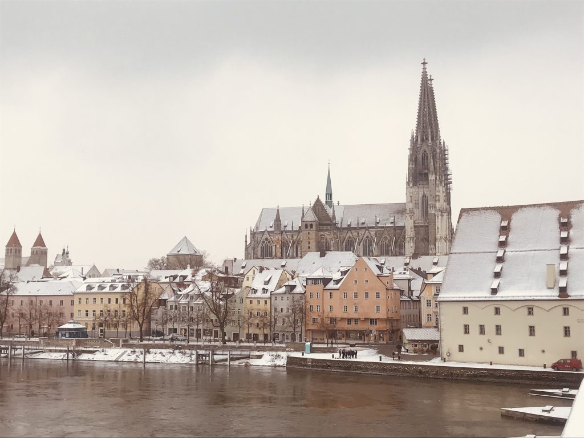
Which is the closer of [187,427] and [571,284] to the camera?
[187,427]

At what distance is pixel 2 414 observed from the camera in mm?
41594

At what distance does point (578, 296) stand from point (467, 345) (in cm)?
984

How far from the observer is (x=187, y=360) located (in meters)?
73.7

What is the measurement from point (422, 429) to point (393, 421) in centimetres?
265

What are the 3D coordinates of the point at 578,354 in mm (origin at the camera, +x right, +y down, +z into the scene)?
(22284, 10532, 54562)

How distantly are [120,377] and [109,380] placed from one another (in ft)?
7.10

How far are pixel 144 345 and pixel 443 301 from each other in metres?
35.5

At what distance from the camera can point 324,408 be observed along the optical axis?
141 ft

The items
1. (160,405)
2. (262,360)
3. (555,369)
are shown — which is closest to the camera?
(160,405)

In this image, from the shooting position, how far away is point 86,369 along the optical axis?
227 feet

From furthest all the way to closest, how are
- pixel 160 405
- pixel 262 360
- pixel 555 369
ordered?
pixel 262 360 > pixel 555 369 > pixel 160 405

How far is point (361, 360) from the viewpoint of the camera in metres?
62.3

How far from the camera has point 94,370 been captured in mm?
67250

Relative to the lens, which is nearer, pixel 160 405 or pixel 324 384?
pixel 160 405

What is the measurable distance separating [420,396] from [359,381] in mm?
9206

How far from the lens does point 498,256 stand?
61.7 m

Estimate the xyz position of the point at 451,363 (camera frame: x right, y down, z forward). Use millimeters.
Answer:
(13251, 11976, 58125)

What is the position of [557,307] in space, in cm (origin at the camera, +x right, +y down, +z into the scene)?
(2128, 706, 5625)

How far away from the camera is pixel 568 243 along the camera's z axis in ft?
196

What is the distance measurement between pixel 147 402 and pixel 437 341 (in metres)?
33.4

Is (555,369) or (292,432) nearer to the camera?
(292,432)

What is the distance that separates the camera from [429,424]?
3759 centimetres
